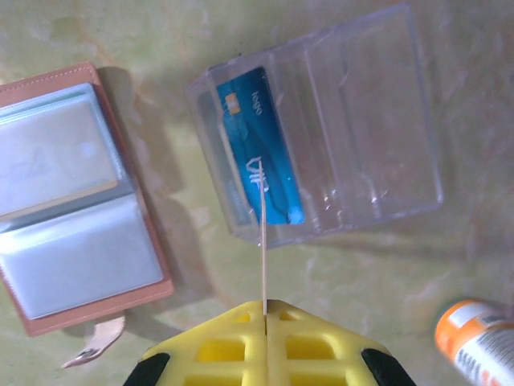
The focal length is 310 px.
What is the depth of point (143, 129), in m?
0.204
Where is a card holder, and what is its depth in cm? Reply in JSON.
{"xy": [83, 259], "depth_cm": 20.3}
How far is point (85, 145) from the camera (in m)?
0.190
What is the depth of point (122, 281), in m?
0.210
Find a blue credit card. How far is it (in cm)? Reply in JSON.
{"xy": [254, 133], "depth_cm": 17.1}
